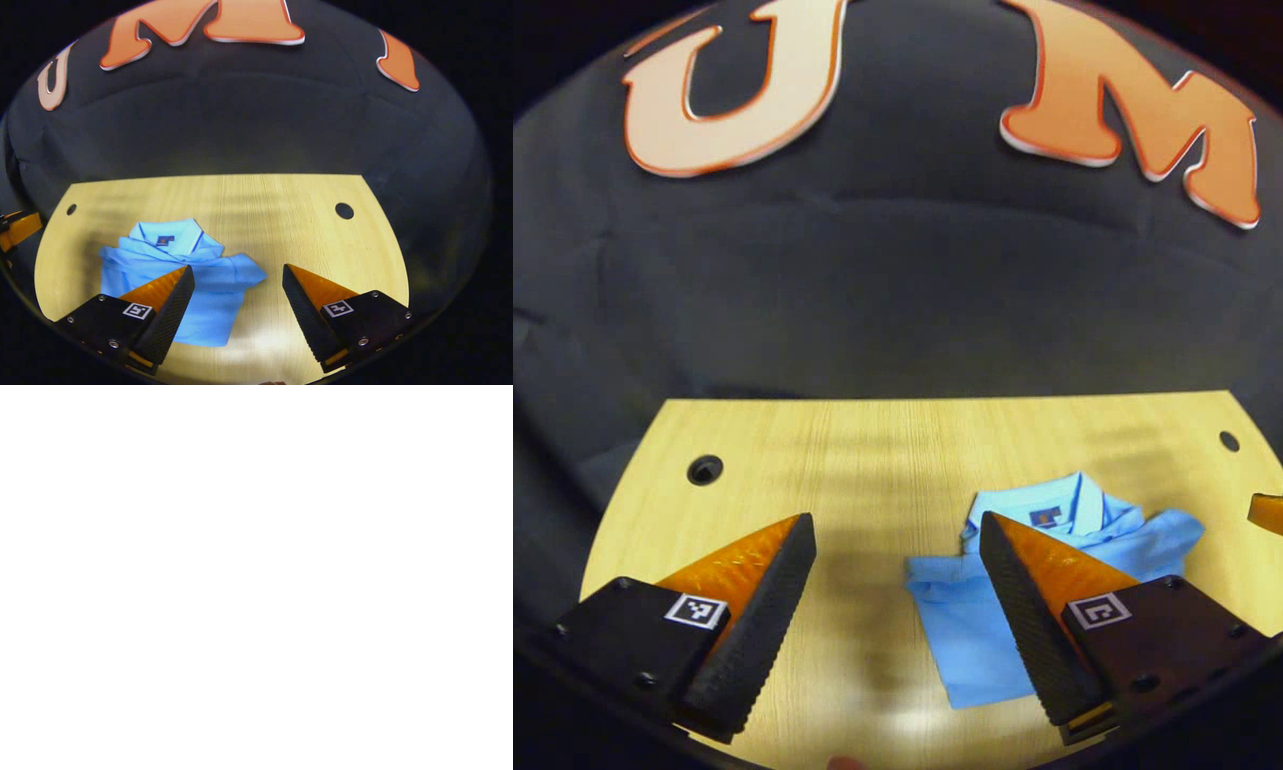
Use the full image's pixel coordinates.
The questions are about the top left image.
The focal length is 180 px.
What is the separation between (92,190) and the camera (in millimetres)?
407

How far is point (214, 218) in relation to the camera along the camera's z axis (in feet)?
1.212

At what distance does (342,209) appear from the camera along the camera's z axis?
410 mm

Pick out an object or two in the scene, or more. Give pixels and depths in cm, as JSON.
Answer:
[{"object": "shirt", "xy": [143, 262], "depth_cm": 24.8}, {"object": "table", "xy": [276, 235], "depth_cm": 34.6}]

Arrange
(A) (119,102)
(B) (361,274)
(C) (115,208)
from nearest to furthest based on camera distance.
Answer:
(A) (119,102)
(B) (361,274)
(C) (115,208)

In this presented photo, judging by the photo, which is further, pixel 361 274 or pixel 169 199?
pixel 169 199

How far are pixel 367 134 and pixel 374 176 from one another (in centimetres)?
23.2

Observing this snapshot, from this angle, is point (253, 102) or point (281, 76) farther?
point (253, 102)

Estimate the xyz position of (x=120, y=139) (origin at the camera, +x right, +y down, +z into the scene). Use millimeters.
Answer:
(-320, -151, 296)

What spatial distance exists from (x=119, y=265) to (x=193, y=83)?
42.9 centimetres

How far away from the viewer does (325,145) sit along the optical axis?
37.4cm

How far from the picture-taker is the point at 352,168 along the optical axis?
46.8 centimetres

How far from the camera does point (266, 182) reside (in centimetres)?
47.3

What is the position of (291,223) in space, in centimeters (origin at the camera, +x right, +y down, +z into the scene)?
(7.9, 7.8, 37.1)

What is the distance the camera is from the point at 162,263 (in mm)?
254

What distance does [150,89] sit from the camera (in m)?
0.209

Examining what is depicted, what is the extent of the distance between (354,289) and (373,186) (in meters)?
0.408

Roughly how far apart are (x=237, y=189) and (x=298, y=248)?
228 mm
